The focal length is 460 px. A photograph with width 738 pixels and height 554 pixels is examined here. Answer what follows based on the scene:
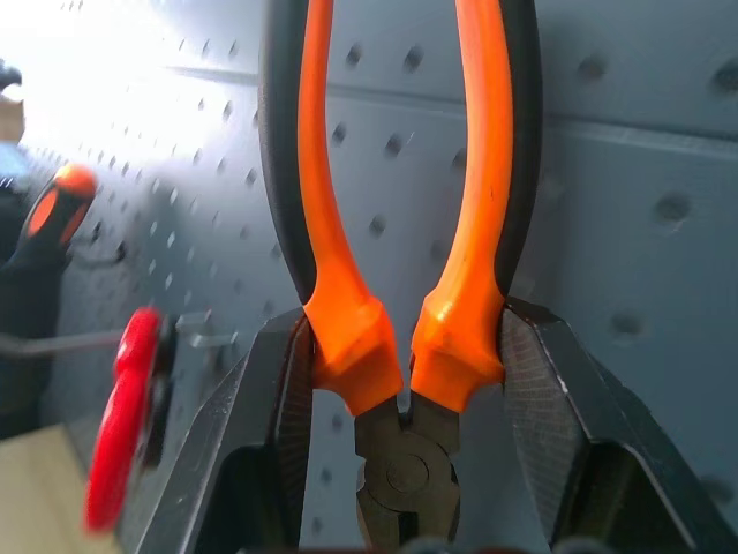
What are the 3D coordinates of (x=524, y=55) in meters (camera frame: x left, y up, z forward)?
(-0.028, 0.038, 0.077)

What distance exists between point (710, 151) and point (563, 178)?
0.028 m

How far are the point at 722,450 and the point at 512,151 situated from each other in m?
0.075

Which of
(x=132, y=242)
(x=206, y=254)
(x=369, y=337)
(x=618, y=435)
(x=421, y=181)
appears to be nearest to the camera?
(x=618, y=435)

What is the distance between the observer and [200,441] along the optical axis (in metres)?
0.065

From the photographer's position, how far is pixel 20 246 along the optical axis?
0.257 metres

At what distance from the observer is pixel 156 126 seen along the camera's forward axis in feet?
0.799

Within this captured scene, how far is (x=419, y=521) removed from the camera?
9.1 cm

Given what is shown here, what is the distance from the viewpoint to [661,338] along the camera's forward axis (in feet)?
0.314

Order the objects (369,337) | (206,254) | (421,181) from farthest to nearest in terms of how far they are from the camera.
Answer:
(206,254) > (421,181) > (369,337)

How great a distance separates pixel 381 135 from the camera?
0.458 ft

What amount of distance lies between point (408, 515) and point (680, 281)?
0.244ft

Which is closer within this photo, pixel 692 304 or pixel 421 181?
pixel 692 304

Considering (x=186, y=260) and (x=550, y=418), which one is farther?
(x=186, y=260)

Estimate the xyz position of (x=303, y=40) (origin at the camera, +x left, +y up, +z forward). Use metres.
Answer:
(0.010, 0.038, 0.072)

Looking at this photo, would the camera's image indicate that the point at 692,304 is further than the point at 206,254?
No

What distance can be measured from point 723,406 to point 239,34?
203 millimetres

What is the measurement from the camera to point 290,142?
0.244 feet

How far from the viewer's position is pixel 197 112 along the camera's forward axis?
21.1 cm

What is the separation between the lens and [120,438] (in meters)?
0.161

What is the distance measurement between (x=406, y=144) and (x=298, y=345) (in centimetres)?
7.8

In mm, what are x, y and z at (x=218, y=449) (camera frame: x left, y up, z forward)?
(20, -24, 62)

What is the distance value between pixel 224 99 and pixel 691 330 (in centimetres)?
18.8
